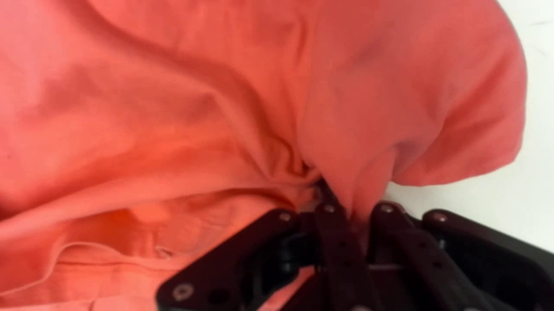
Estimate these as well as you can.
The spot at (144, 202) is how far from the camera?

6.1 in.

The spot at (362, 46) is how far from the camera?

5.6 in.

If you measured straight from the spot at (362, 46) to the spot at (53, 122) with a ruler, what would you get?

5.8 in.

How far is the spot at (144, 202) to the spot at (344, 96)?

4.3 in.

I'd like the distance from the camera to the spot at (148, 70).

5.6 in.

